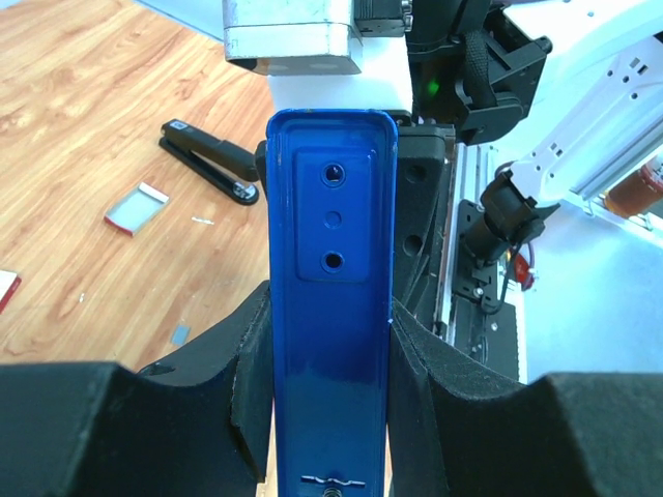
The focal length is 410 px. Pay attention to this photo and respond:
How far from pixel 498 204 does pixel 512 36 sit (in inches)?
11.89

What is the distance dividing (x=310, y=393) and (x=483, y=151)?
0.80 meters

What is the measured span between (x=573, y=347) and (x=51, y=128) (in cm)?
76.4

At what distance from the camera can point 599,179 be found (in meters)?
0.79

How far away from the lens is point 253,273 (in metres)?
0.48

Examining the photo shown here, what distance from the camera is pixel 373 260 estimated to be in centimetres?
11.0

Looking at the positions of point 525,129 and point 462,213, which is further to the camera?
point 525,129

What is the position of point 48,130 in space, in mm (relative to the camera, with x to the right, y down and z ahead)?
(-357, -149, 492)

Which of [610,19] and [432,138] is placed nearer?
[432,138]

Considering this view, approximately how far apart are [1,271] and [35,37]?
1.308 ft

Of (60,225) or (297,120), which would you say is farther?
(60,225)

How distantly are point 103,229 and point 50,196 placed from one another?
71 millimetres

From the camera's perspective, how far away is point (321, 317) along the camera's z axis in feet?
0.38

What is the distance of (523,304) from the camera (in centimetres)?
60.1

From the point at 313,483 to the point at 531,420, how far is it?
0.11m

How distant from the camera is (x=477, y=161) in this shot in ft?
2.59

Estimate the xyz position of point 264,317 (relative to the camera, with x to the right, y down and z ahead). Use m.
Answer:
(-0.019, 0.017, 0.106)

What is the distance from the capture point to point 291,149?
105mm

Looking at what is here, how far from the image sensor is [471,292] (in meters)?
0.57

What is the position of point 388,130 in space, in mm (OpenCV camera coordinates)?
(13, -31, 103)

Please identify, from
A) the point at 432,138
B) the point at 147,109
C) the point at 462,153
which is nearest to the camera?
the point at 432,138

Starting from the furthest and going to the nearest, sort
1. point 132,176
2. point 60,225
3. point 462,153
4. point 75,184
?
1. point 462,153
2. point 132,176
3. point 75,184
4. point 60,225

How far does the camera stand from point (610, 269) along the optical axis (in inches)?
28.83
